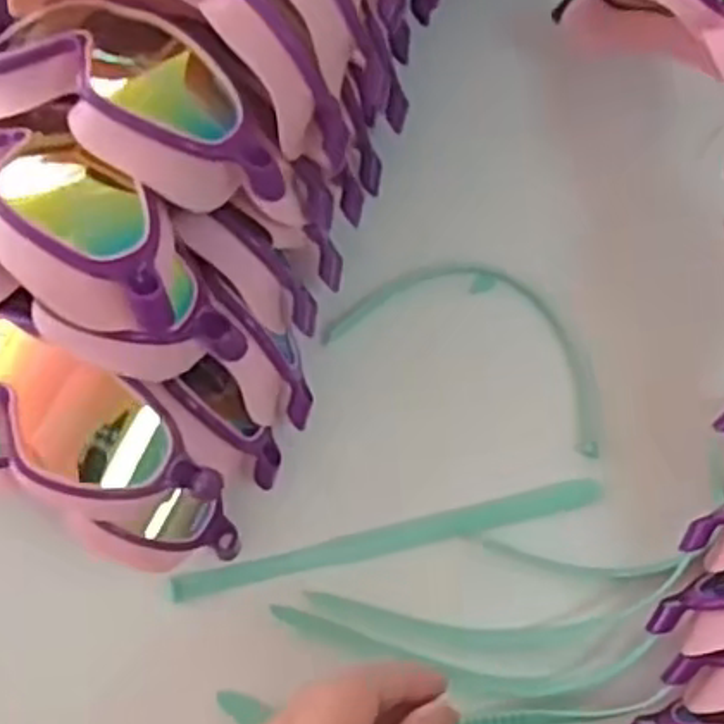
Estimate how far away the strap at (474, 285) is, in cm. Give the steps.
Opposite edges: (329, 322), (602, 442)
True size ≈ 15.2 cm
Apparent size = √((602 − 329)² + (442 − 322)²) = 298 px
Focal length ≈ 970 px
Depth = focal length × true size ÷ apparent size = 970 × 15.2 ÷ 298 = 49.5 cm
